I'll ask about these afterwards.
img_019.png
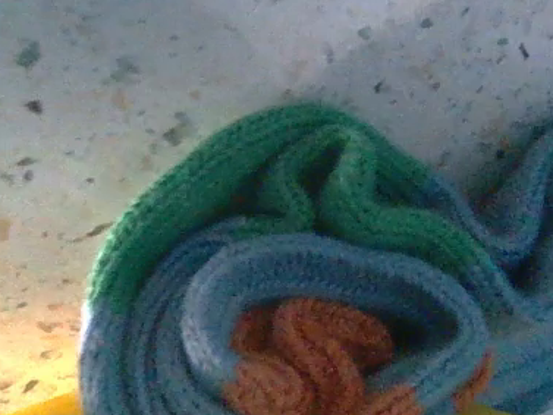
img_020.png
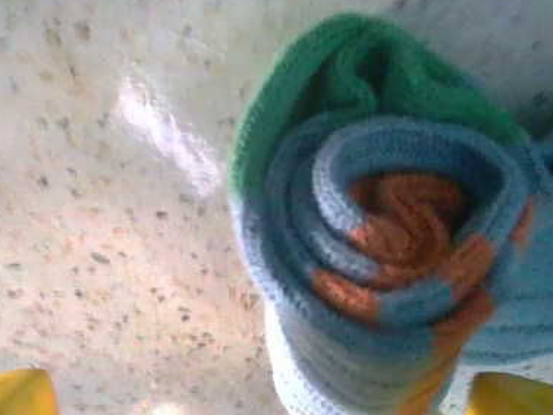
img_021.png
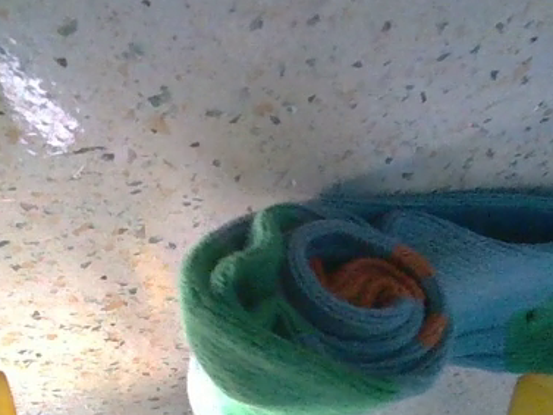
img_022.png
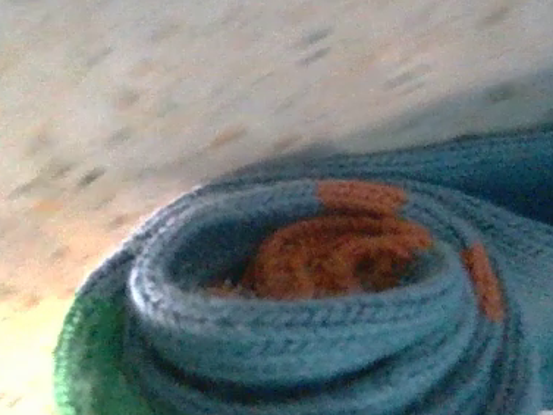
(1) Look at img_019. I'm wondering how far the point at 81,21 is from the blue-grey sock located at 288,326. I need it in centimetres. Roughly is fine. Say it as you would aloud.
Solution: four centimetres
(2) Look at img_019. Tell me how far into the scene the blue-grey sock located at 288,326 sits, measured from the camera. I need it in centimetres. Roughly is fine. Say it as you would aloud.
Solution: seven centimetres
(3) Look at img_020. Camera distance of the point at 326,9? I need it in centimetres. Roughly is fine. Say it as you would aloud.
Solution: nine centimetres
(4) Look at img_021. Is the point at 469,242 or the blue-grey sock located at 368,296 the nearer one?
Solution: the blue-grey sock located at 368,296
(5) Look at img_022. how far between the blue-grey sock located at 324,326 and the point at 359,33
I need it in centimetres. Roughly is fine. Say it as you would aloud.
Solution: three centimetres
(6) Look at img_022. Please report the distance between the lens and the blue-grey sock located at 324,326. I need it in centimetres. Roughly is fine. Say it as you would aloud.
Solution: six centimetres
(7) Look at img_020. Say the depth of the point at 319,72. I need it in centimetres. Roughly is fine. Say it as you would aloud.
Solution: nine centimetres
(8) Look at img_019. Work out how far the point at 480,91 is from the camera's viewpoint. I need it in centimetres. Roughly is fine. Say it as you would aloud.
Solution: nine centimetres
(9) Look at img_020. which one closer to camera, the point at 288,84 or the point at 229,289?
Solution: the point at 288,84
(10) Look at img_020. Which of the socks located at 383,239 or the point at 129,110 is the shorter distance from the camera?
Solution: the socks located at 383,239
